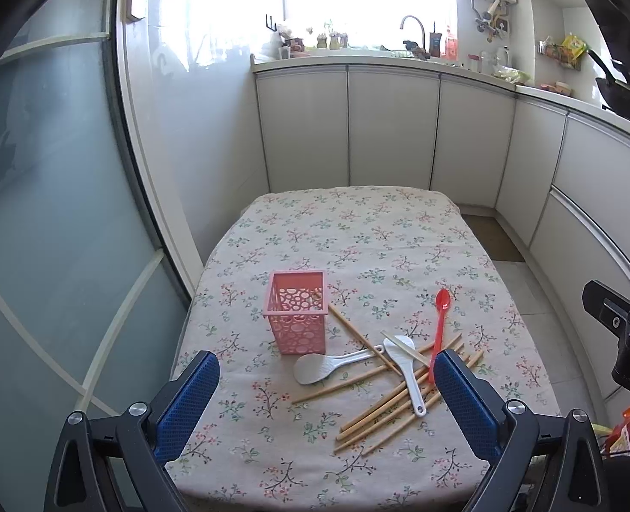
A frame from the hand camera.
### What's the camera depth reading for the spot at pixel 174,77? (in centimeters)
48.7

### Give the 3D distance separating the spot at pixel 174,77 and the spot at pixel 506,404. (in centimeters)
78.5

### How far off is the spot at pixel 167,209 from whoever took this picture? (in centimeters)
38.5

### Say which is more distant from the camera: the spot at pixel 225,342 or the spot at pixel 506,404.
spot at pixel 225,342

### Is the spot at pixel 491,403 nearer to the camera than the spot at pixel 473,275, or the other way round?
spot at pixel 491,403

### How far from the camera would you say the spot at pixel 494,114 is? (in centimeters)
90.0

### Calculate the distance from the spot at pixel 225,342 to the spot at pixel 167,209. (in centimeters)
23.7

